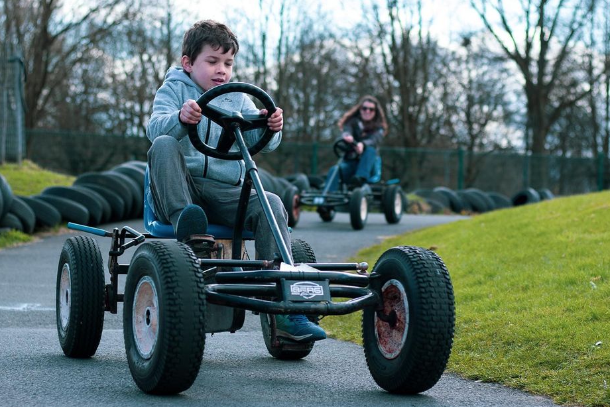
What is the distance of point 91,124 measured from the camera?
33577 millimetres

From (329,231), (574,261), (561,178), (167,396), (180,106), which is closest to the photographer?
(167,396)

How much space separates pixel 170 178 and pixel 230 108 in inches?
20.2

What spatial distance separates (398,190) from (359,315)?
29.7ft

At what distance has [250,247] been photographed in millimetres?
7470

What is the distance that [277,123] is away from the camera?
4.37m

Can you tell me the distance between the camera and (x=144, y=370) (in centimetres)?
362

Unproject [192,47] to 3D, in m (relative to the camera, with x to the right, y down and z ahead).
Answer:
(-0.55, -0.77, 4.62)

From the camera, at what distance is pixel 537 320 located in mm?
5247

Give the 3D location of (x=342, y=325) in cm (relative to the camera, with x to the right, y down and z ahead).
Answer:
(25, 81, 625)

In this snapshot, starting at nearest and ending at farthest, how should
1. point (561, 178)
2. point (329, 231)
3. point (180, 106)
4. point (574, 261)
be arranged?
point (180, 106) < point (574, 261) < point (329, 231) < point (561, 178)

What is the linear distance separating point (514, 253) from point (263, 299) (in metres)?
4.35

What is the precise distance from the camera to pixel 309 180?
19464 mm

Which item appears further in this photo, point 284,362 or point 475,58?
point 475,58

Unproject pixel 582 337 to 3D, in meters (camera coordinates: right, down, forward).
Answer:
(1.40, 0.68, 4.73)

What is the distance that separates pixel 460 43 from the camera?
32742 mm

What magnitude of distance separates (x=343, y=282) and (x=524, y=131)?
32.9m

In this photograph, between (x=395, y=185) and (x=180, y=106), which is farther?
(x=395, y=185)

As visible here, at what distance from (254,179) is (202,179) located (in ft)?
1.49

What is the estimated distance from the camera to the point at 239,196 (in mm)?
4452

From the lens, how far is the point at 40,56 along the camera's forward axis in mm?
30745

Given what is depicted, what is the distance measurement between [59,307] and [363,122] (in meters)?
9.59
